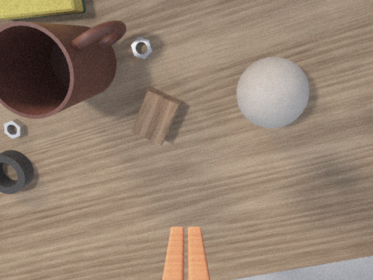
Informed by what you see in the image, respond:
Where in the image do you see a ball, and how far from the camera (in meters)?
(272, 92), 0.271 meters

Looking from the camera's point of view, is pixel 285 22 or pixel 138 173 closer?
pixel 285 22

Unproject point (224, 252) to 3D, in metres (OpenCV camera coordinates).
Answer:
(0.047, 0.142, 0.403)

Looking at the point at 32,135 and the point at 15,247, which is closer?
the point at 32,135

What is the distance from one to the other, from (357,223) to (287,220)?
0.080m

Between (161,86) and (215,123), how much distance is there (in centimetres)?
7.2

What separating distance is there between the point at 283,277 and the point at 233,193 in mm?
954

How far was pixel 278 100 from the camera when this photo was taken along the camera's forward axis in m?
0.272

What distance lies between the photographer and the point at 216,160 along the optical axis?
36.6 centimetres

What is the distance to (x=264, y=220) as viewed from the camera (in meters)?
0.383

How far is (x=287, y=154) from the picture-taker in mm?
355

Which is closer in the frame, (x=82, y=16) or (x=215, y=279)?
(x=82, y=16)

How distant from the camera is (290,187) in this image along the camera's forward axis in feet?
1.202

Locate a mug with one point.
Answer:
[47, 68]

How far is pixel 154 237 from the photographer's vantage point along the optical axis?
40.7cm

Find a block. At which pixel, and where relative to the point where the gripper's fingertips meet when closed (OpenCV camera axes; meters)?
(156, 115), offset (-0.031, -0.056, 0.234)

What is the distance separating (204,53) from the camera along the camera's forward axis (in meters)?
0.331

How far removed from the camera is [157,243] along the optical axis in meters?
0.410

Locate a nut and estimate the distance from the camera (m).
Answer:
[136, 50], 0.330 m

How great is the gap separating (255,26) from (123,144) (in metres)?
0.193

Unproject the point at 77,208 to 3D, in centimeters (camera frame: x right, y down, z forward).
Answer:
(-13.9, 8.7, 40.7)
